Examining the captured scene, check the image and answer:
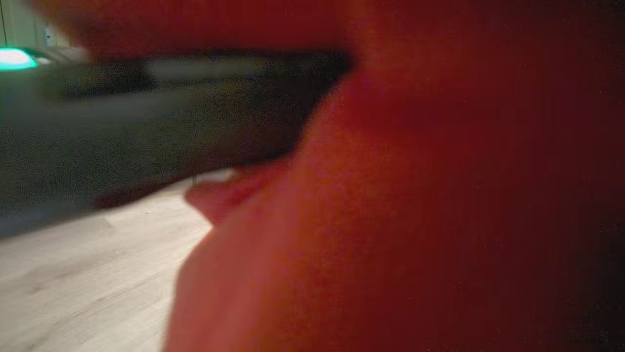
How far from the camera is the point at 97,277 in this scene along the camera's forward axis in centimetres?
64.9

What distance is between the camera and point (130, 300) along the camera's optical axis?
63.3 cm

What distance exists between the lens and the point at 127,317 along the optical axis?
0.604 meters

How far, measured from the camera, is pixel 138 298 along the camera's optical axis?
64.3cm

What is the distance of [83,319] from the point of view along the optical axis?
568 mm

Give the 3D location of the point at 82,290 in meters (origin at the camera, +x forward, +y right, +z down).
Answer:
(0.616, -0.603, 0.299)

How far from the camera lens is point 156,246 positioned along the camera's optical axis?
2.354ft

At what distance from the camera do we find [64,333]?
0.526m

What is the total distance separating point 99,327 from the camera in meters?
0.576

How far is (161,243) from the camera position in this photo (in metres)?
0.719
